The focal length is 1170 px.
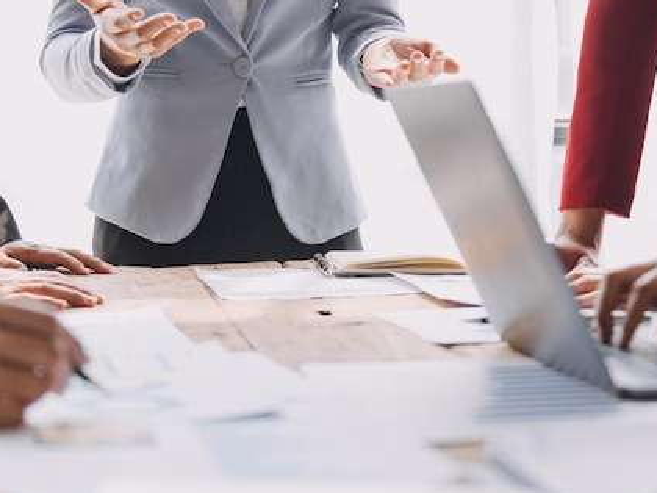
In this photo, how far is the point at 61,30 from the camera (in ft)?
7.41

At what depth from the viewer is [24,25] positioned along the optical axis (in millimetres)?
3209

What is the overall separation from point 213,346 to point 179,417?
0.97 feet

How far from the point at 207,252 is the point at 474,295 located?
89cm

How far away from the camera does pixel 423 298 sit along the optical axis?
1504 millimetres

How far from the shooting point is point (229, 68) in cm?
222

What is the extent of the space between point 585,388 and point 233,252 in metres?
1.41

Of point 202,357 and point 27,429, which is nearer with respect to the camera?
point 27,429

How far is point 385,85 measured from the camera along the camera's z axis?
195cm

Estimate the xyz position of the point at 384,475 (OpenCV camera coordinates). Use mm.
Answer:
(31, 129, 662)

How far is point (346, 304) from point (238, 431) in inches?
26.1

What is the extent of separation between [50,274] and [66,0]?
87 centimetres

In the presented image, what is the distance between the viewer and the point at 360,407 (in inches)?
33.4

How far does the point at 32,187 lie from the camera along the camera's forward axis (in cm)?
331

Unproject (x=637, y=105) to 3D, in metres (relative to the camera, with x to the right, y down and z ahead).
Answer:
(0.50, -0.23, 1.88)

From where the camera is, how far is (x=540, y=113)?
3576mm

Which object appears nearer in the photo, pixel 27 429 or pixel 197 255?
pixel 27 429

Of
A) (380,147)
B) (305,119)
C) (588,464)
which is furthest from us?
(380,147)

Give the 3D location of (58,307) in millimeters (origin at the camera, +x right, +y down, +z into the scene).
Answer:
(-327, 74, 1411)

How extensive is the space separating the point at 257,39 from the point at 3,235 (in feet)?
2.14

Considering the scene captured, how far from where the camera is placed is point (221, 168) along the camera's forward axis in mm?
2270

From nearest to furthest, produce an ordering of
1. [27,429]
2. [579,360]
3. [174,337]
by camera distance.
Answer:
[27,429] → [579,360] → [174,337]
